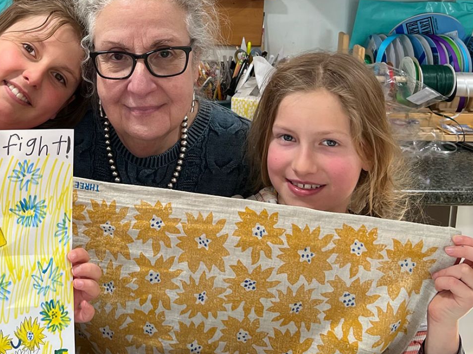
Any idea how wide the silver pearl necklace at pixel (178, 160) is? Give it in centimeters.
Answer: Around 12.5 centimeters.
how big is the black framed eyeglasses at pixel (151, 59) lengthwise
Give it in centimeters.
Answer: Around 13.2 centimeters.
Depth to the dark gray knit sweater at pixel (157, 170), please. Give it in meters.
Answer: Around 1.445 meters.
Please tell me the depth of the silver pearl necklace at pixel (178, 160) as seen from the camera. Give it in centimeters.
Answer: Around 145.5 centimeters.
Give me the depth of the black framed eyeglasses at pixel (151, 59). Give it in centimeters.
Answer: Around 130.3 centimeters.
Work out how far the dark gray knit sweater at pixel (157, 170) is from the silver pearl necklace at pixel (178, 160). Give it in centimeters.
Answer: Around 3.8 centimeters.
